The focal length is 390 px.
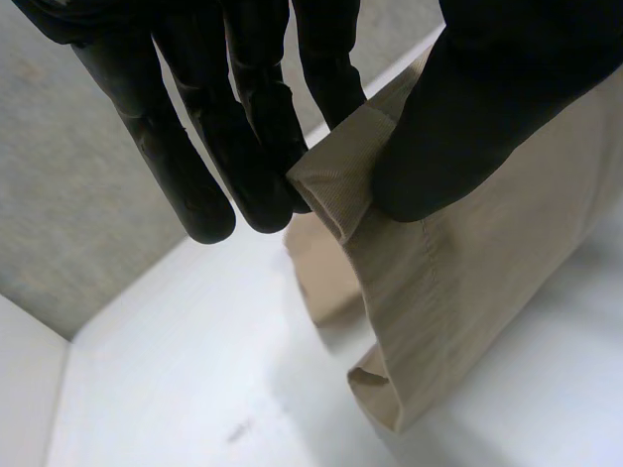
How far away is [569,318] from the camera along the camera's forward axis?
0.862 ft

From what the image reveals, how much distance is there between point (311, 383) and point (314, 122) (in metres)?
0.701

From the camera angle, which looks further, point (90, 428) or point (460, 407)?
point (90, 428)

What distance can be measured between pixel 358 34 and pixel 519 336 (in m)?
0.841

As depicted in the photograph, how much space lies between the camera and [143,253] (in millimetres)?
829

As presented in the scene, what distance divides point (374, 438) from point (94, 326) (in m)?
0.688

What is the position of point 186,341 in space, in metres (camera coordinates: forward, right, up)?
(0.520, -0.168, -0.145)

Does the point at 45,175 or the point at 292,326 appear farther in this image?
the point at 45,175

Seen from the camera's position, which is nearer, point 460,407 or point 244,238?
point 460,407

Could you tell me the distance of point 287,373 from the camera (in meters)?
0.372

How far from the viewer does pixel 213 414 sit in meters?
0.384

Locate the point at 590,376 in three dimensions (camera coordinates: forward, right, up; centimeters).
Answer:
(23.1, 16.8, -8.6)

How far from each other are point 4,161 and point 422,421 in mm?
795

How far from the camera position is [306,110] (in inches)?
35.68

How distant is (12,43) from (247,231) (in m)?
0.503

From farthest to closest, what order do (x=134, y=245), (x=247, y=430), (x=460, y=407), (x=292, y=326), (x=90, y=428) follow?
(x=134, y=245) → (x=90, y=428) → (x=292, y=326) → (x=247, y=430) → (x=460, y=407)

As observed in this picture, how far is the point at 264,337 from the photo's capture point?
43.1 centimetres

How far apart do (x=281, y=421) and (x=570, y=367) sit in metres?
0.224

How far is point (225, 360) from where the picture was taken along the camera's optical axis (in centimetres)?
44.0

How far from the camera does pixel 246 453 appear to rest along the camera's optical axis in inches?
12.85

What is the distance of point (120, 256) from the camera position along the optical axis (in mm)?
811

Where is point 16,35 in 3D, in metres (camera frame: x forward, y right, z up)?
(0.652, -0.495, 0.333)

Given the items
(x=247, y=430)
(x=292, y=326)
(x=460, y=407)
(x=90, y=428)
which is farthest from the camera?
(x=90, y=428)
